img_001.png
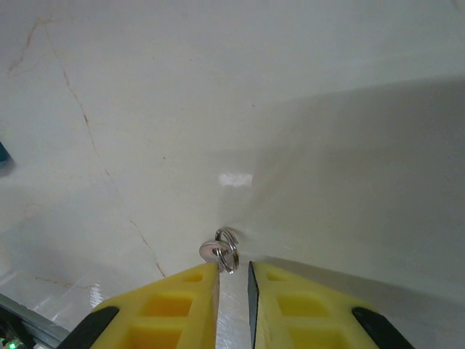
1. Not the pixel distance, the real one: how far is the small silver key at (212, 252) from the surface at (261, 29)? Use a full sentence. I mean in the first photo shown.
Between the small silver key at (212, 252) and the surface at (261, 29), the distance is 7.6 centimeters.
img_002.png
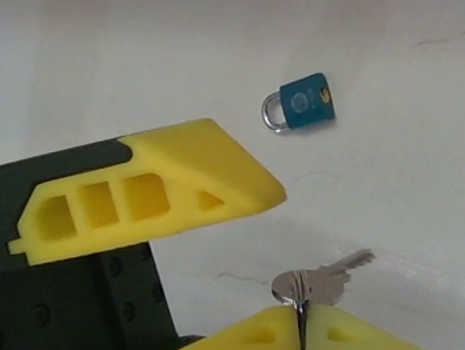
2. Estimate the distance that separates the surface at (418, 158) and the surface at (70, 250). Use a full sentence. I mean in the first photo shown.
A string stretched from the surface at (418, 158) to the surface at (70, 250) would measure 18.7 centimeters.
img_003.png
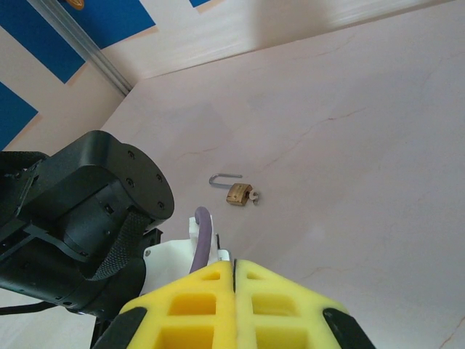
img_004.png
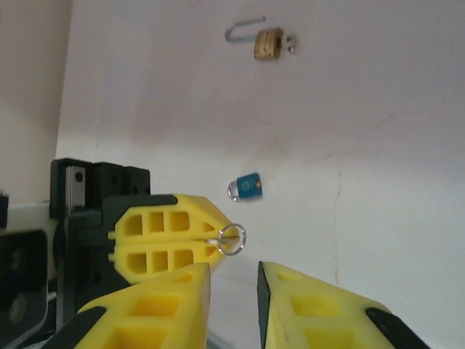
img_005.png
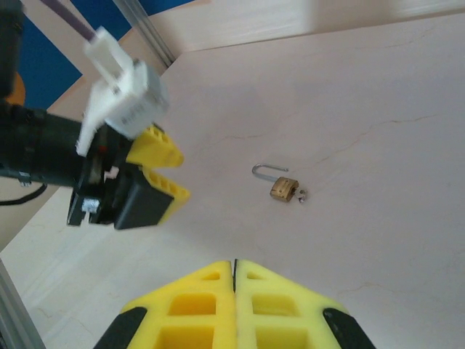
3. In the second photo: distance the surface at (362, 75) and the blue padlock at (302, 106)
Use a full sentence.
Measured point to point, the surface at (362, 75) and the blue padlock at (302, 106) are 3.4 centimeters apart.
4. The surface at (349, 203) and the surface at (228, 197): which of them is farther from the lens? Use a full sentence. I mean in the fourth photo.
Out of the surface at (349, 203) and the surface at (228, 197), the one further from the camera is the surface at (228, 197).
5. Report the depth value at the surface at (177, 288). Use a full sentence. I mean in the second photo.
From the lens, the surface at (177, 288) is about 38.1 centimeters away.
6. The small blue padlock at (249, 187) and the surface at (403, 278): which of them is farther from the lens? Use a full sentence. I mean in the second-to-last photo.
Measured from the camera, the farther of the small blue padlock at (249, 187) and the surface at (403, 278) is the small blue padlock at (249, 187).
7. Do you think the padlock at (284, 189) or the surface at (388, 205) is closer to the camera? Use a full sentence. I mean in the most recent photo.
Checking the padlock at (284, 189) against the surface at (388, 205), the one with less depth is the surface at (388, 205).
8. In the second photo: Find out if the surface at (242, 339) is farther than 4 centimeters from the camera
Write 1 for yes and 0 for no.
1
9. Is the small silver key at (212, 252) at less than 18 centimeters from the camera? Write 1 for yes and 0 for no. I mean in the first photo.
1
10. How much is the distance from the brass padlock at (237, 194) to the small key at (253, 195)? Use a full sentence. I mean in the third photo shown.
The brass padlock at (237, 194) and the small key at (253, 195) are 2.2 centimeters apart.
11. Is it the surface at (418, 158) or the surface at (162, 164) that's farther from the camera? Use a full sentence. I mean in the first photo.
Measured from the camera, the farther of the surface at (418, 158) and the surface at (162, 164) is the surface at (162, 164).
